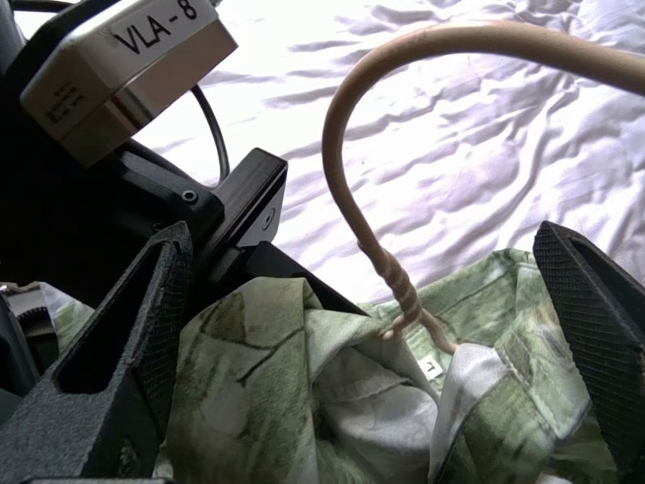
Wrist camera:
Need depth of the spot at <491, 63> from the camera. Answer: About 25.1 in.
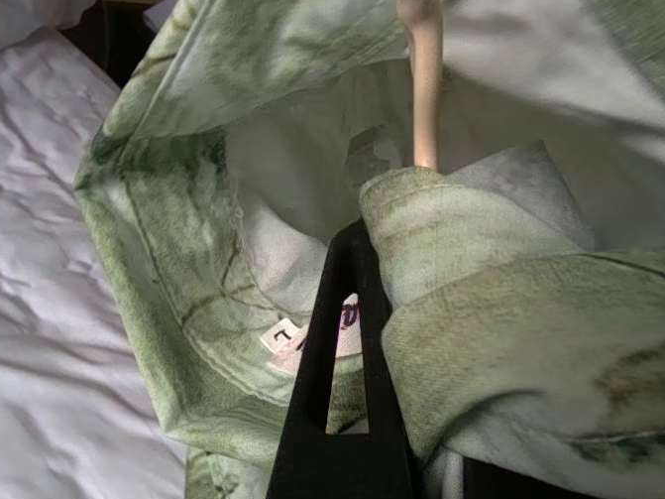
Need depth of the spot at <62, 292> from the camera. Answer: About 22.8 in.
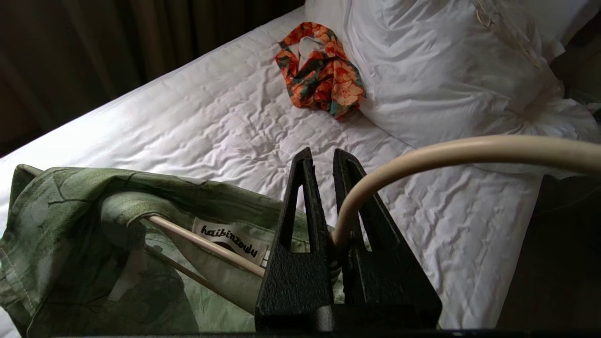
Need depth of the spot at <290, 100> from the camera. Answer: About 40.5 in.
